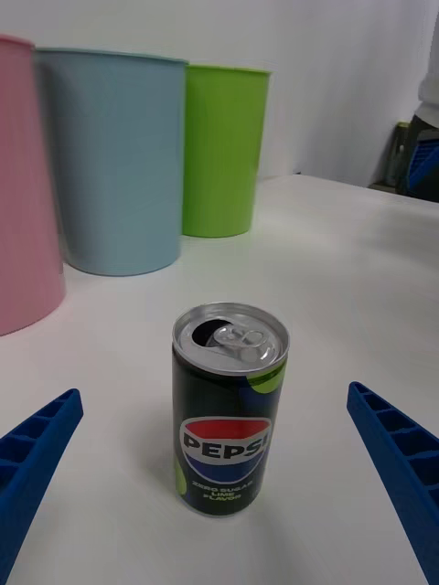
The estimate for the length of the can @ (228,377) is 11.1 cm.
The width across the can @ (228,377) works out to 4.7 cm.
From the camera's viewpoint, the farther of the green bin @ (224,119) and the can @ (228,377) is the green bin.
